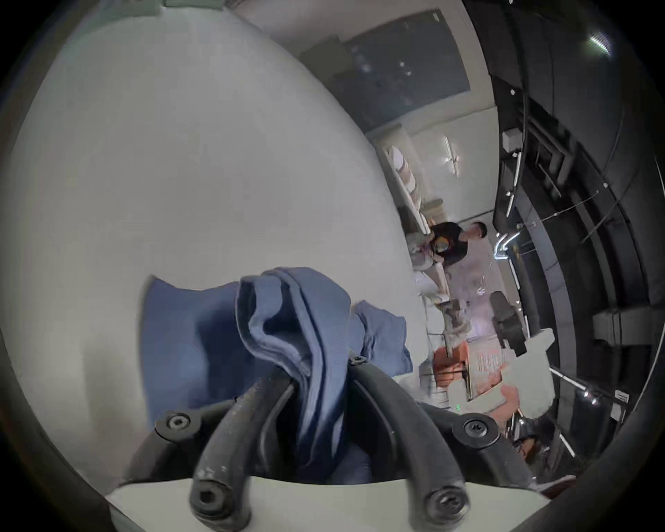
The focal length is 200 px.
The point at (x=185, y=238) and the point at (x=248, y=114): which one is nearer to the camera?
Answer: The closer one is the point at (x=185, y=238).
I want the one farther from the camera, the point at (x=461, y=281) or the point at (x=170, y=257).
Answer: The point at (x=461, y=281), by depth.
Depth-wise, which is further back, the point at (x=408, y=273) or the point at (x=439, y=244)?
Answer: the point at (x=439, y=244)
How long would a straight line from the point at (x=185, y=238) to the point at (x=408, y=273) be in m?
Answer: Around 0.857 m.
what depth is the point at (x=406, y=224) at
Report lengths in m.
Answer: I'd estimate 1.957 m.
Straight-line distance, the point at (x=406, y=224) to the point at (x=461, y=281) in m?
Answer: Somewhere around 5.906 m.
